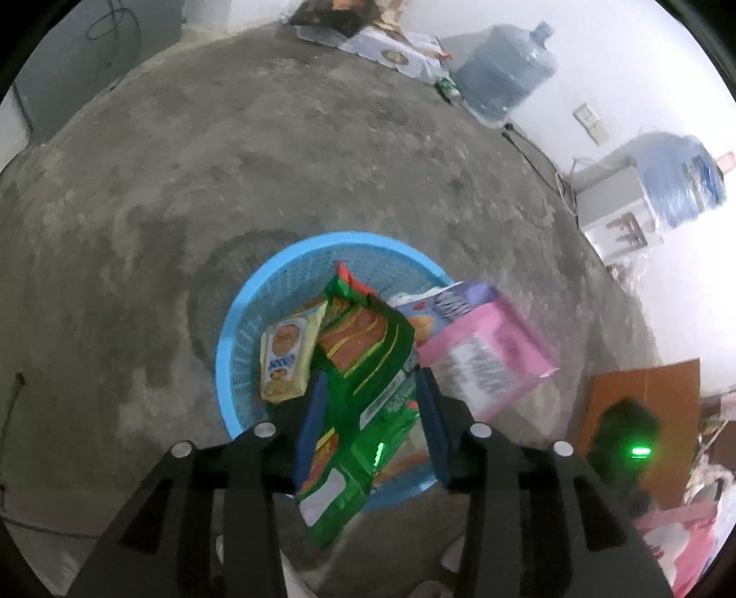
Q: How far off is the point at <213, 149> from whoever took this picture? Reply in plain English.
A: The z-distance from the camera to the point at <213, 149> is 43.7 centimetres.
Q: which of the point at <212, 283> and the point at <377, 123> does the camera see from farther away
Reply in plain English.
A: As for the point at <212, 283> and the point at <377, 123>, the farther away is the point at <377, 123>.
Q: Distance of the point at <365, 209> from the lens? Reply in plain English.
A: The distance from the camera to the point at <365, 209> is 52.5 centimetres.
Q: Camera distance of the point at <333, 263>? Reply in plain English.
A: The estimated depth of the point at <333, 263> from the camera is 27.0 centimetres.
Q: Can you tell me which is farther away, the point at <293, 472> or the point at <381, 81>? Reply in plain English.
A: Depth comparison of the point at <293, 472> and the point at <381, 81>: the farther is the point at <381, 81>.
